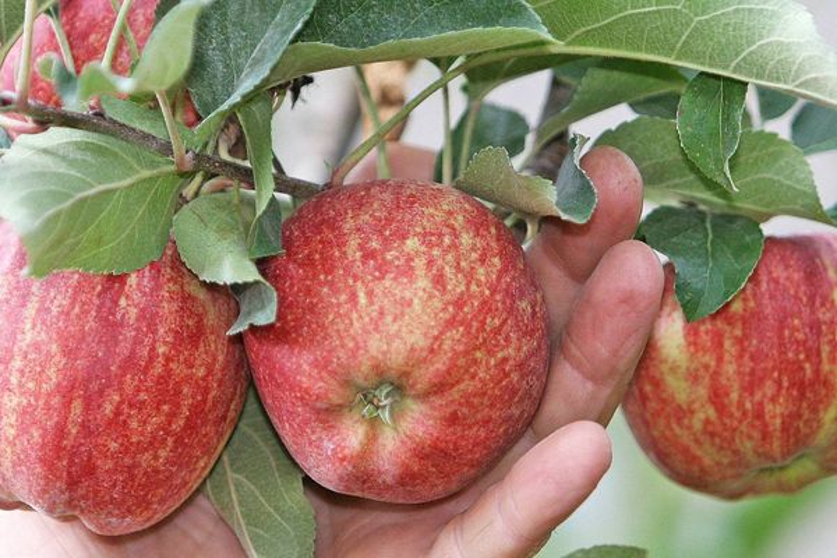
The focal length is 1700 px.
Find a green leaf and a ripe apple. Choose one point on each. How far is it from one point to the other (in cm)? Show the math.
Green leaf: at (749, 169), depth: about 44.2 cm
Ripe apple: at (401, 339), depth: about 37.7 cm
Gap in the image plane: about 9.9 cm
Depth gap = 44.2 - 37.7 = 6.5 cm
Total distance = sqrt(gap in the image plane^2 + depth gap^2) = sqrt(9.9^2 + 6.5^2) = 11.8 cm
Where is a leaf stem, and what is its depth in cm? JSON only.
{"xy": [394, 123], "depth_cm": 41.4}
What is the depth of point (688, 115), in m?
0.40
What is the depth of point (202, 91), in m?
0.39
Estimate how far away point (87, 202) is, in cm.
35.6
